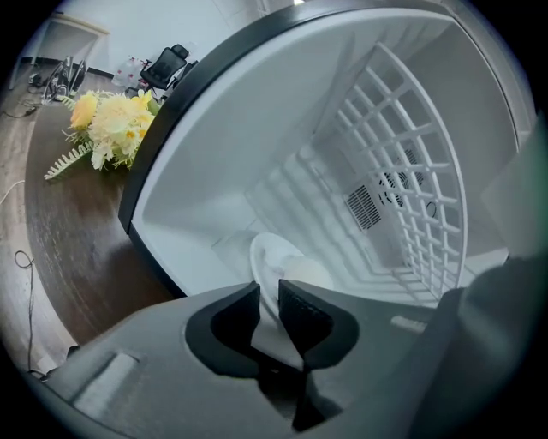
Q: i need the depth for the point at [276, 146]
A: 13.8 centimetres
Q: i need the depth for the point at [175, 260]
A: 7.7 centimetres
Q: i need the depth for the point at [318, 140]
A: 21.0 centimetres
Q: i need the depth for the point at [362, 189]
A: 22.6 centimetres
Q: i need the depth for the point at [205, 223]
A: 11.8 centimetres
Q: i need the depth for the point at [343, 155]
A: 21.4 centimetres
